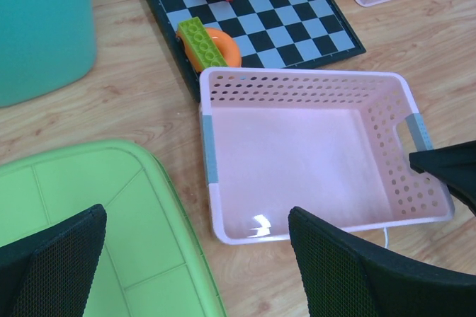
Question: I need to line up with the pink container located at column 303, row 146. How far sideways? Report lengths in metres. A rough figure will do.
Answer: Right: 0.15 metres.

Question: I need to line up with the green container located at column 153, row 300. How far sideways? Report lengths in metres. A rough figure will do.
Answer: Left: 0.04 metres.

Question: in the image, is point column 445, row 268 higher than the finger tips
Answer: No.

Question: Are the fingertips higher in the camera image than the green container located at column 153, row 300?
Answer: Yes.

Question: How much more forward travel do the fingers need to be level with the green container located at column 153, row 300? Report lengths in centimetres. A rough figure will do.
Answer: 1 centimetre.

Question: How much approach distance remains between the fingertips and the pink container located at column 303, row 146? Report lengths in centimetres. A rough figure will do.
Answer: 24 centimetres.

